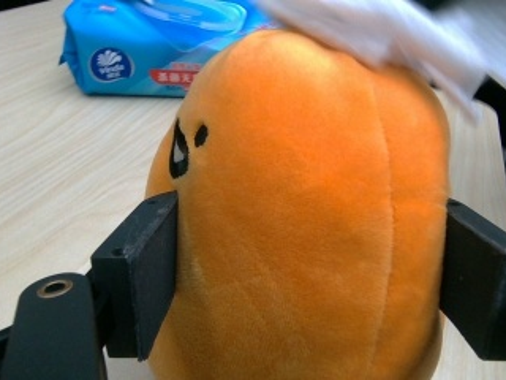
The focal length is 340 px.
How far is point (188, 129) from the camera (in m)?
0.079
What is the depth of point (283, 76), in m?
0.068
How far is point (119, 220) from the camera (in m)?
0.204
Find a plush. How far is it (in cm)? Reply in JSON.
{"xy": [304, 214], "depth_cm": 6.4}
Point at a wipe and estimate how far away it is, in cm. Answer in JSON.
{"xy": [407, 37], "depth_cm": 7.3}
